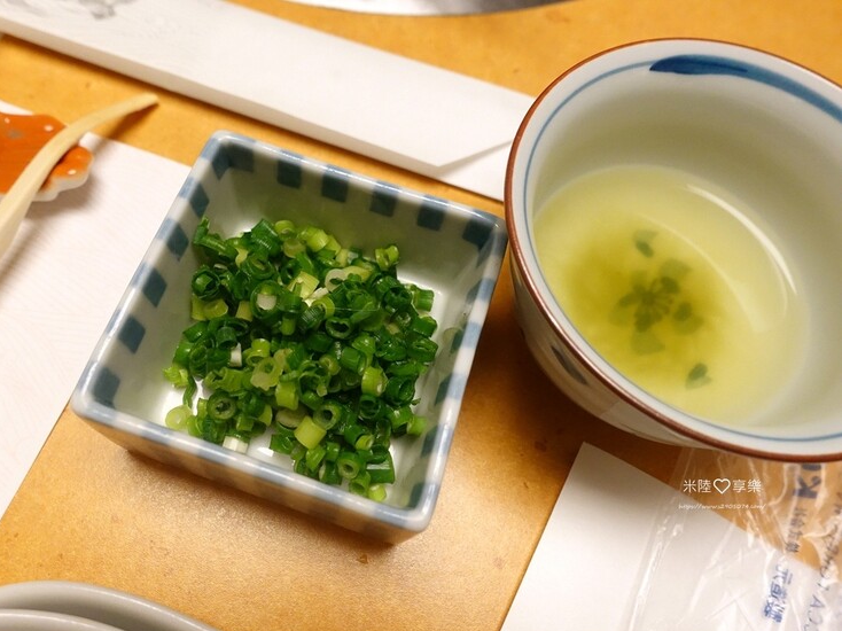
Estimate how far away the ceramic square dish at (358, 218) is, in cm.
16.5
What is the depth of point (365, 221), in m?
0.14
